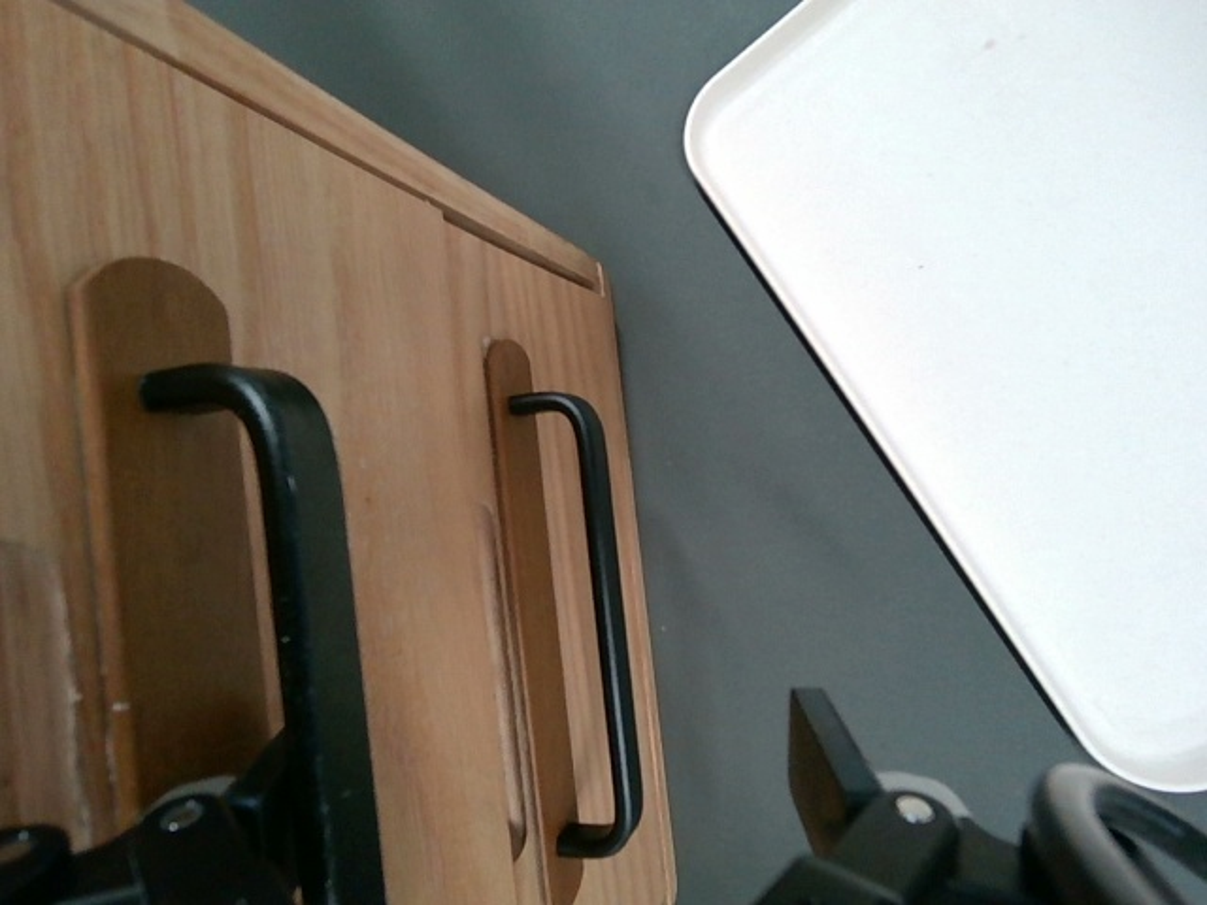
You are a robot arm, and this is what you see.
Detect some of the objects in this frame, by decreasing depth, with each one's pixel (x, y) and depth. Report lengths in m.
- white tray: [985, 219], 0.329 m
- wooden cabinet: [338, 257], 0.188 m

